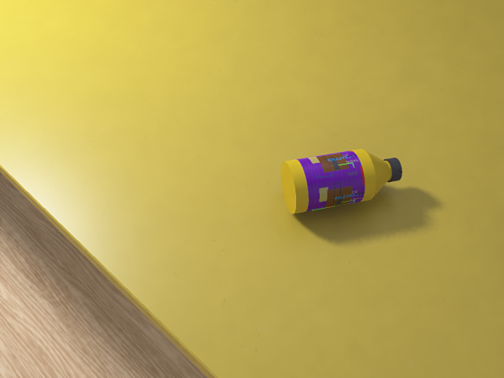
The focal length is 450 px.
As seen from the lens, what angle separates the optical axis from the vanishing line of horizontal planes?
About 50 degrees
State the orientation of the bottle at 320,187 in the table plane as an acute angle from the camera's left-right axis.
About 13 degrees
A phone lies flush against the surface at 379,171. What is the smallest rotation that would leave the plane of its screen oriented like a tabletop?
About 49 degrees
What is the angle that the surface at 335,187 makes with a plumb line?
About 34 degrees
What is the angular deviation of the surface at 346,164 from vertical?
About 81 degrees
